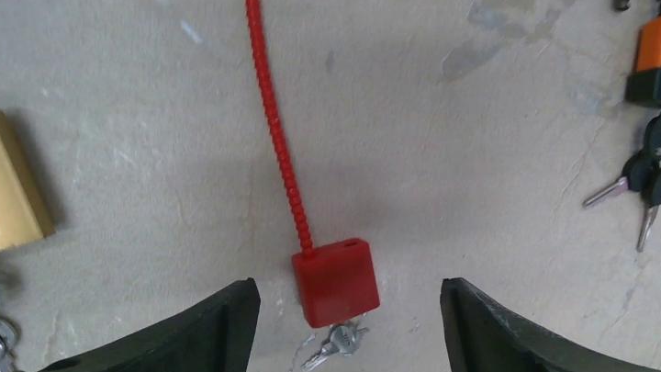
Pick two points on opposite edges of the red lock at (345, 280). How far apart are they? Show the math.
Physical span ≈ 3.3 cm
Edge pixels: (298, 291), (374, 274)
Apparent span = √((374 − 298)² + (291 − 274)²) = 78 px
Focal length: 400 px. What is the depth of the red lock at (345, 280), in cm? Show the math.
Depth = focal length × physical span / apparent span = 400 × 3.3 / 78 = 16.9 cm
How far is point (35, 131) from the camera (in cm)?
13.9
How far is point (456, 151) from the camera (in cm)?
19.2
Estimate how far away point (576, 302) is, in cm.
23.9
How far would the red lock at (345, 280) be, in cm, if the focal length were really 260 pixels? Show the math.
Depth = focal length × physical span / apparent span = 260 × 3.3 / 78 = 11.0 cm
